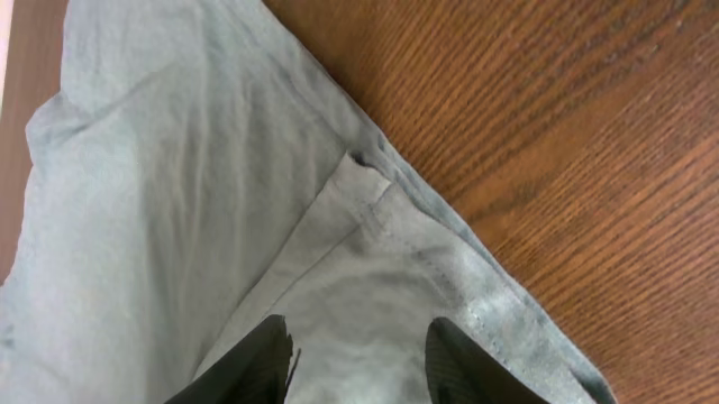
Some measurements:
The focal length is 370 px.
Question: Between the point at (699, 117) and the point at (438, 64), how far is it?
a: 0.04m
b: 0.07m
Answer: b

Question: What depth would a depth sensor at the camera report for the point at (26, 76)?
a: 0.71m
b: 0.32m
c: 3.44m
d: 1.56m
Answer: b

Question: Which is closer: the point at (119, 88), the point at (676, 375)?
a: the point at (119, 88)
b: the point at (676, 375)
Answer: b

